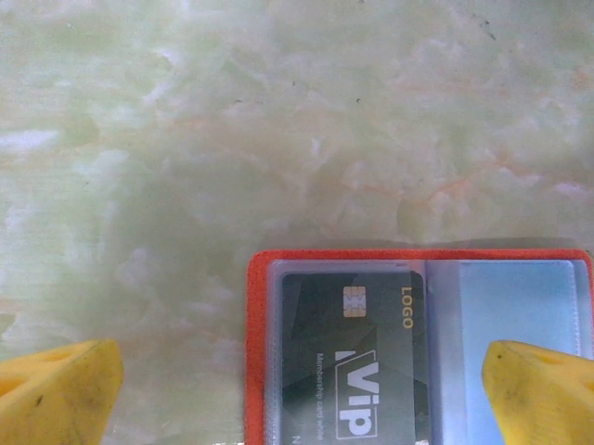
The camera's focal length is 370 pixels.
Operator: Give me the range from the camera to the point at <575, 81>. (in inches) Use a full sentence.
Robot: From the viewpoint of this photo, the point at <575, 81> is 7.1in away.
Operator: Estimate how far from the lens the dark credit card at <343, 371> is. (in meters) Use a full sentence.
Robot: The depth of the dark credit card at <343, 371> is 0.130m.
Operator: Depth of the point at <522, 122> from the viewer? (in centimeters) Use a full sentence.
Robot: Measured from the camera, the point at <522, 122> is 17.1cm away.
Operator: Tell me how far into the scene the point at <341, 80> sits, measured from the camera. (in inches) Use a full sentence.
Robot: The estimated depth of the point at <341, 80> from the camera is 6.2in.
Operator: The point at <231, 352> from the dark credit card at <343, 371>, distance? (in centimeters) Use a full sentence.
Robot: The distance of the point at <231, 352> from the dark credit card at <343, 371> is about 4.2cm.
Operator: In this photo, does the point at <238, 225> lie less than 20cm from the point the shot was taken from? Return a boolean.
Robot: True
